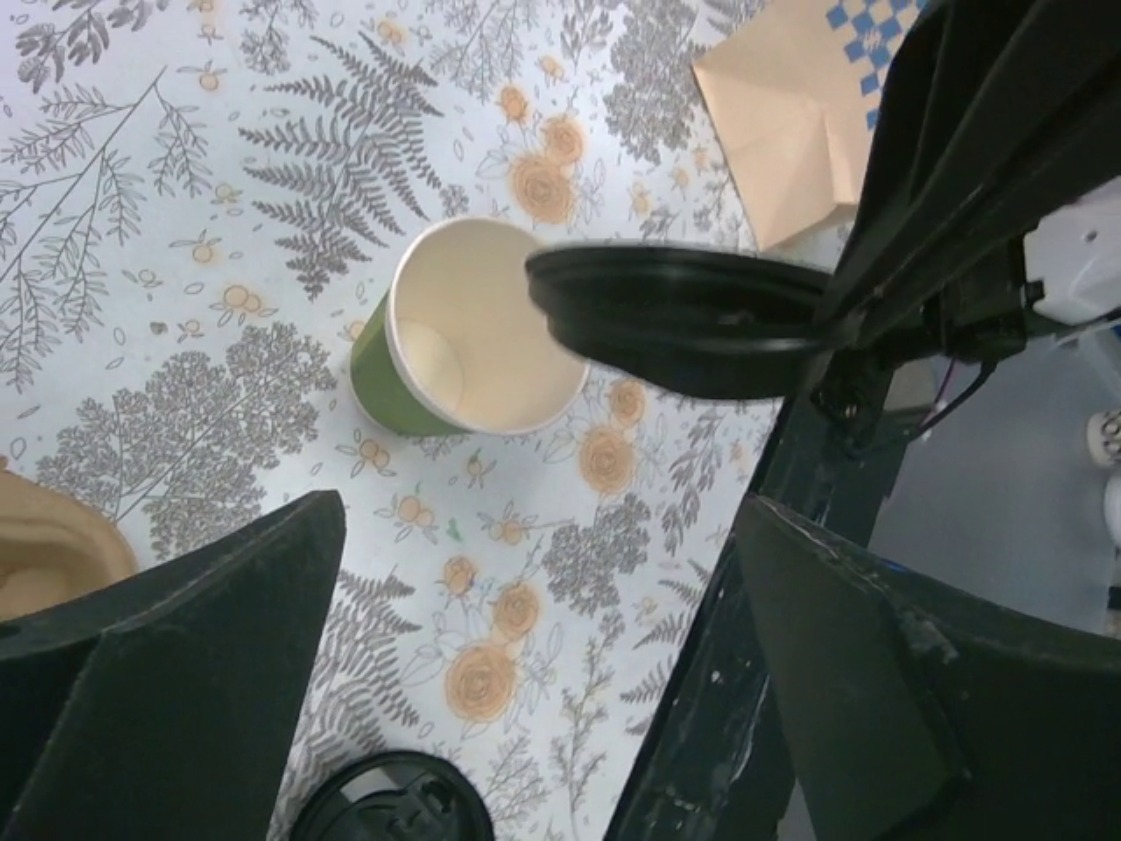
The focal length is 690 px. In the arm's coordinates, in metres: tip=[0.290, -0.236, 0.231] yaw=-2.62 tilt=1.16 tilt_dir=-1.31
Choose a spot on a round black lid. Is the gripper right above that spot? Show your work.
Round black lid: at (403, 796)
Where the gripper would land: (318, 545)
Offset right in the picture ≈ 0.042 m
Offset up in the picture ≈ -0.113 m
Picture right, in the arm's axes = (cos(yaw), sin(yaw)) = (cos(-2.62), sin(-2.62)) = (-0.867, -0.498)
Picture up, in the arm's axes = (-sin(yaw), cos(yaw)) = (0.498, -0.867)
Move = offset right × picture right + offset up × picture up = 0.042 × (-0.867, -0.498) + (-0.113) × (0.498, -0.867) = (-0.093, 0.077) m
New position = tip + move = (0.290, -0.236) + (-0.093, 0.077) = (0.197, -0.159) m
Distance to move = √((-0.093)² + 0.077²) = 0.121 m
Lined up (within 0.02 m)? 0.121 ≥ 0.02, so no
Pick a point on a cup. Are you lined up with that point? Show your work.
Cup: at (458, 354)
Where the gripper would land: (318, 545)
Offset right in the picture ≈ 0.066 m
Offset up in the picture ≈ 0.105 m
Picture right, in the arm's axes = (cos(yaw), sin(yaw)) = (cos(-2.62), sin(-2.62)) = (-0.867, -0.498)
Picture up, in the arm's axes = (-sin(yaw), cos(yaw)) = (0.498, -0.867)
Move = offset right × picture right + offset up × picture up = 0.066 × (-0.867, -0.498) + 0.105 × (0.498, -0.867) = (-0.005, -0.124) m
New position = tip + move = (0.290, -0.236) + (-0.005, -0.124) = (0.285, -0.360) m
Distance to move = √((-0.005)² + (-0.124)²) = 0.124 m
Lined up (within 0.02 m)? 0.124 ≥ 0.02, so no
